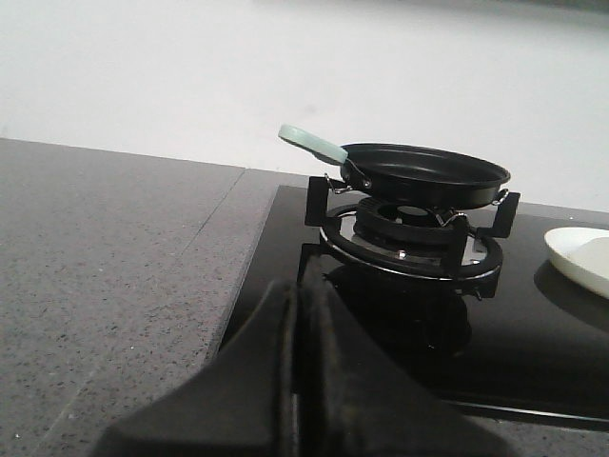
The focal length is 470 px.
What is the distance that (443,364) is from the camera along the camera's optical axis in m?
0.286

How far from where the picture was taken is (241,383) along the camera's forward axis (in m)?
0.071

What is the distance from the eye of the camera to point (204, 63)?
0.691 m

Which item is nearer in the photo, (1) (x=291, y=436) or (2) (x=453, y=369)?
(1) (x=291, y=436)

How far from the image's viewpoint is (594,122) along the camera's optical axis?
694 mm

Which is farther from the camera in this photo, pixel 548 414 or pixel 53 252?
pixel 53 252

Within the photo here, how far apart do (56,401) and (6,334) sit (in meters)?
0.072

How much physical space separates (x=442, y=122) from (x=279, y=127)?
24.6 cm

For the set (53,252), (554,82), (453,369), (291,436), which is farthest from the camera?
(554,82)

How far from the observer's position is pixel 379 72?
68.5 centimetres

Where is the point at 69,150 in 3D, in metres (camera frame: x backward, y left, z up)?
(-0.711, 0.356, 0.085)

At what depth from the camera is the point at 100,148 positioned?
74.2 centimetres

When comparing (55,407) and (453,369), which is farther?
(453,369)

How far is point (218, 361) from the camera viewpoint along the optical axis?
0.080 meters

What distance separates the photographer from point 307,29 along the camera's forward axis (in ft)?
2.193

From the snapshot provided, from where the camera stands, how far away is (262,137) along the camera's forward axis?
2.382ft

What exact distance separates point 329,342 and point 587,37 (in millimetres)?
735

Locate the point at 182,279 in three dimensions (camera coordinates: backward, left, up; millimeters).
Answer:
(-358, 94, -55)

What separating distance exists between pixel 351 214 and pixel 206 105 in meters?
0.333

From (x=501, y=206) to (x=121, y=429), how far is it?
0.470 m

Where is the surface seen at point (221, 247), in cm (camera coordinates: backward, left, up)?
(-42.7, 7.7, -3.6)

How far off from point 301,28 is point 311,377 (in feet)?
2.114

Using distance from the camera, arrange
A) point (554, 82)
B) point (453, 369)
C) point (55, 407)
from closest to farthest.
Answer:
1. point (55, 407)
2. point (453, 369)
3. point (554, 82)
